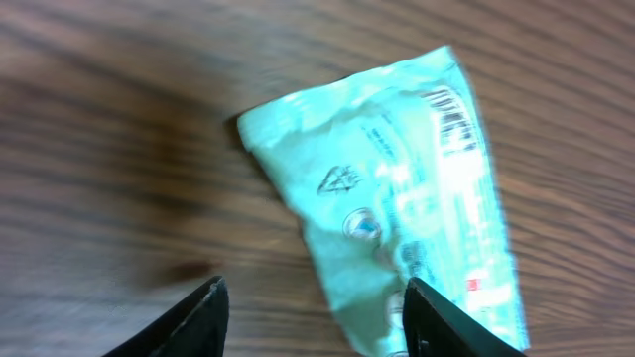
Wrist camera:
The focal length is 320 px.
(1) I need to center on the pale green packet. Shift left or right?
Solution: Right
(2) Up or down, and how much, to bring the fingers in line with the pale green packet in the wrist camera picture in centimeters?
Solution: 3.5 cm up
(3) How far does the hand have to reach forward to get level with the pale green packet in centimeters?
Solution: Approx. 3.3 cm
